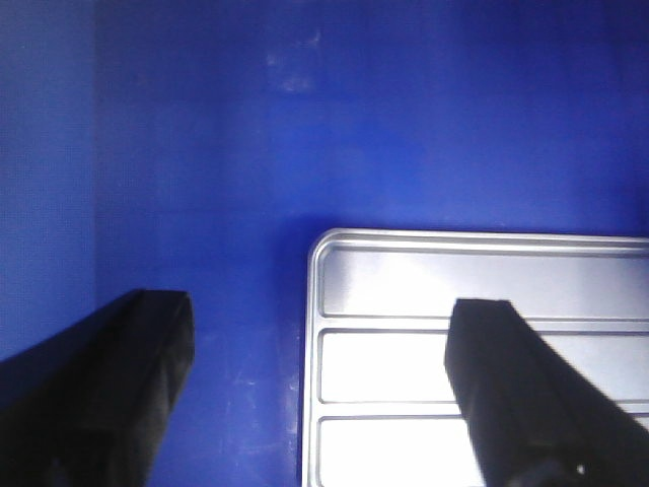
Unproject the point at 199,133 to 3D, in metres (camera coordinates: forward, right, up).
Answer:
(0.263, -0.059, 0.046)

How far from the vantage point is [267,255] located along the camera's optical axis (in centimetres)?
25.7

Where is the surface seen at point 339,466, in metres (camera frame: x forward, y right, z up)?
(0.243, 0.013, -0.118)

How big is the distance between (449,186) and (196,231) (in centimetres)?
13.6

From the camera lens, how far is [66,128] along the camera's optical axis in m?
0.259

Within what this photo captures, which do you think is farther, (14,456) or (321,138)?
(321,138)

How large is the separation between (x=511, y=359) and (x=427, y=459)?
0.591 ft

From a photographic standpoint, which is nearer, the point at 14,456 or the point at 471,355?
the point at 14,456

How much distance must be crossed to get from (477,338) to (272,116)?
193 millimetres

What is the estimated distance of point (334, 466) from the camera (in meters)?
0.243

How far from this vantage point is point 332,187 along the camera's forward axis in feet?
0.866

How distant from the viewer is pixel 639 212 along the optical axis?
0.919 feet

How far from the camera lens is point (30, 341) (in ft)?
0.753

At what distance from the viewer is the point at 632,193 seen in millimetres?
281

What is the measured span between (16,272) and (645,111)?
34.4cm

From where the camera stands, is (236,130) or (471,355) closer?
(471,355)

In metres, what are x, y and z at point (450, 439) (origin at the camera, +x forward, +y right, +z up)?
(0.247, 0.068, -0.107)

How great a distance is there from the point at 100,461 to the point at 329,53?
0.789 ft

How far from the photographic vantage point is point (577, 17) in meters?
0.293

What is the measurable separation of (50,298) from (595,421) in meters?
0.235

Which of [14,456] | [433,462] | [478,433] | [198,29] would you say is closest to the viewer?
[14,456]

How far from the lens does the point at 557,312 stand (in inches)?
10.35

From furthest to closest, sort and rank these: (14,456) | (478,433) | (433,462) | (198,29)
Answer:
1. (198,29)
2. (433,462)
3. (478,433)
4. (14,456)
